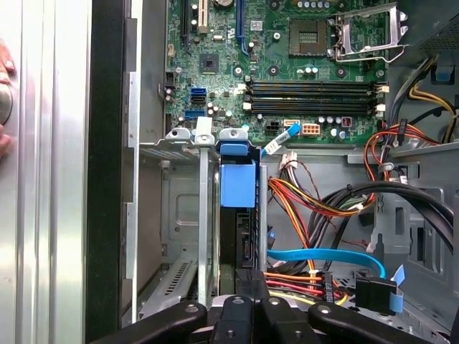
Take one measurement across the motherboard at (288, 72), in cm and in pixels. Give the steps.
Physical span ≈ 24.3 cm
Opposite edges: (166, 72), (385, 72)
Span in pixels = 385 - 166 = 219 px
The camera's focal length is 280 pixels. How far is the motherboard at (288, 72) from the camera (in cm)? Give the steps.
Depth = focal length · physical span / span in pixels = 280 · 24.3 / 219 = 31.1 cm
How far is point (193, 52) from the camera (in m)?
0.32
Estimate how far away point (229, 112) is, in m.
0.31
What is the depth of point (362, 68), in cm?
31.5
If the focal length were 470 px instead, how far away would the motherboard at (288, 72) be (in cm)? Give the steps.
Depth = focal length · physical span / span in pixels = 470 · 24.3 / 219 = 52.2 cm
